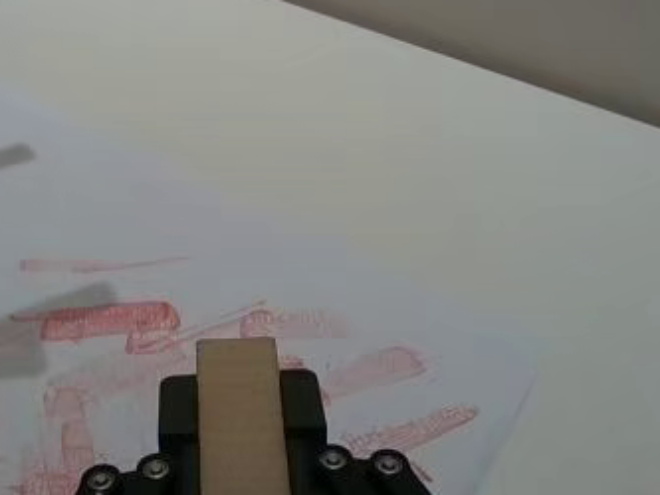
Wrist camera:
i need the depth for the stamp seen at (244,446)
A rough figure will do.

0.15 m

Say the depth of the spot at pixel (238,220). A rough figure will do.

0.28 m

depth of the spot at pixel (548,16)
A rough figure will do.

0.35 m

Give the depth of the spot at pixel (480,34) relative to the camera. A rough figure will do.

0.37 m

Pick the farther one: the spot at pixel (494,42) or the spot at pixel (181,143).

the spot at pixel (494,42)

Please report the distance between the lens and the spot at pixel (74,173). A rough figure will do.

0.29 m

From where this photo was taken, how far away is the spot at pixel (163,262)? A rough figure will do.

0.26 m

